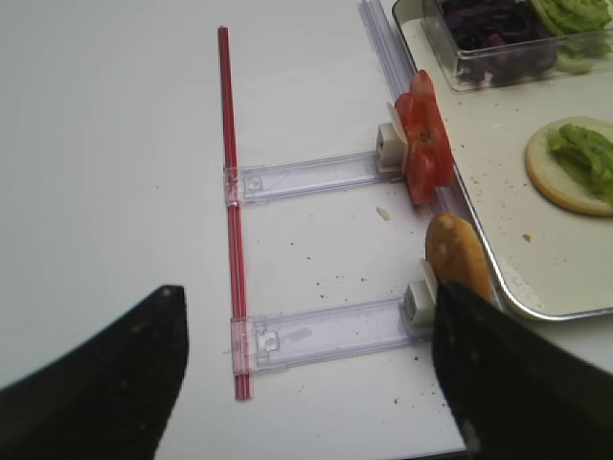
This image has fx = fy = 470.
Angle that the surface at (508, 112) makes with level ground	1 deg
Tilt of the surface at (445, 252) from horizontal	81 deg
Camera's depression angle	59 deg
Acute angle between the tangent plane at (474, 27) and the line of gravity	79 deg
